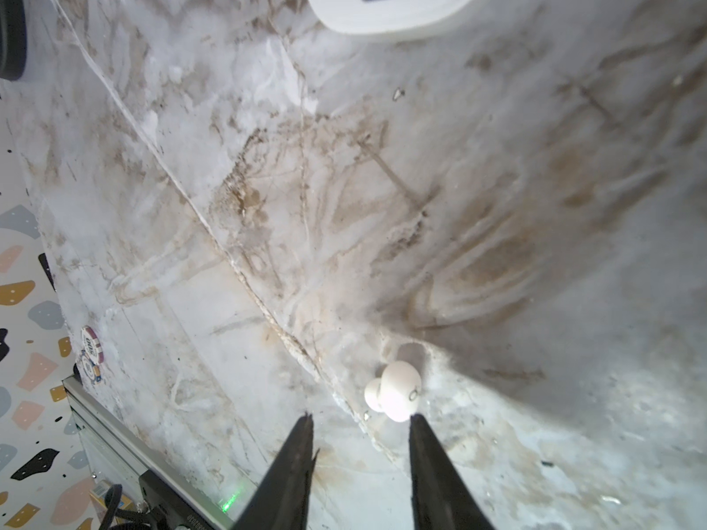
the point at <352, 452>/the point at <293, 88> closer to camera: the point at <293, 88>
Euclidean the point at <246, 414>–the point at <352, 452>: 8.2 cm
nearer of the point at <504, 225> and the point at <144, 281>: the point at <504, 225>
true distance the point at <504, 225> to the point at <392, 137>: 4.6 cm
